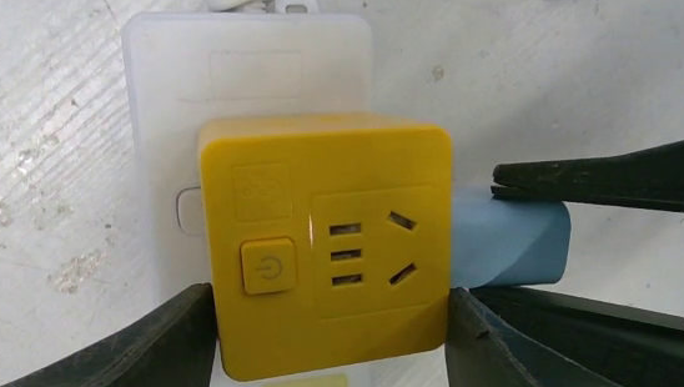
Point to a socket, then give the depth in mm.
246,66, 170 mm
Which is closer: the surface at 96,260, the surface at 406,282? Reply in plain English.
Should be the surface at 406,282.
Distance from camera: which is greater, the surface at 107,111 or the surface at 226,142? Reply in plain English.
My answer is the surface at 107,111.
